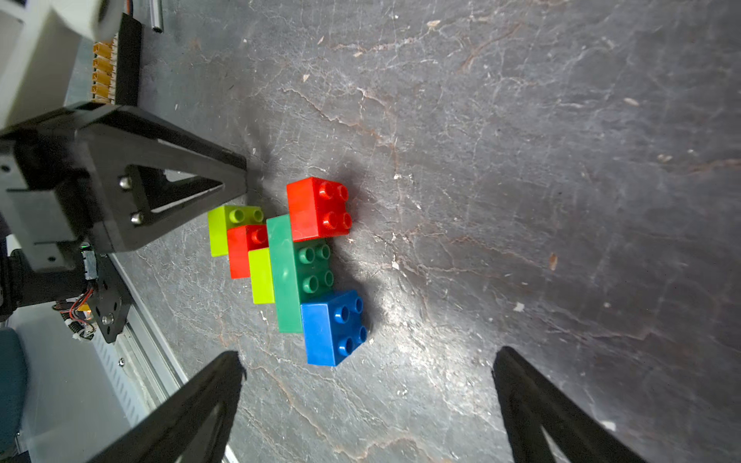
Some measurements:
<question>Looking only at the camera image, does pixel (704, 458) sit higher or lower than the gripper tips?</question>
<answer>Lower.</answer>
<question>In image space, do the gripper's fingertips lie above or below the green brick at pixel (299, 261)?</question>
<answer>Below.</answer>
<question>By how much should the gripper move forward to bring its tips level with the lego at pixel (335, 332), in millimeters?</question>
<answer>38 millimeters.</answer>
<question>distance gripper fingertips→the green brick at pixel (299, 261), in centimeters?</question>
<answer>7.4 centimeters.</answer>
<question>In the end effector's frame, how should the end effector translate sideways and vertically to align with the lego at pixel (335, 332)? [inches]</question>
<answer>Left 0.6 inches / down 0.8 inches.</answer>
